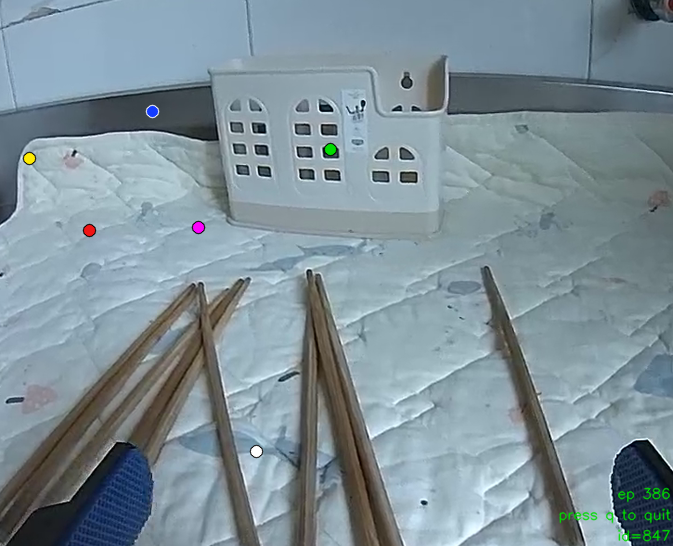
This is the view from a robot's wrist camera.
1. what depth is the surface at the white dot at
0.277 m.
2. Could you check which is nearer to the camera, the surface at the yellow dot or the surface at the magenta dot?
The surface at the magenta dot.
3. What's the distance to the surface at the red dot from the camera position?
0.533 m.
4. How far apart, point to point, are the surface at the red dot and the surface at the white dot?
0.354 m.
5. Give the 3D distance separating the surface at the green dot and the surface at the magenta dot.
0.150 m.
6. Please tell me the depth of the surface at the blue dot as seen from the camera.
0.566 m.
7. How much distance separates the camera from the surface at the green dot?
0.445 m.
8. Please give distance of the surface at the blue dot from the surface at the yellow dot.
0.181 m.
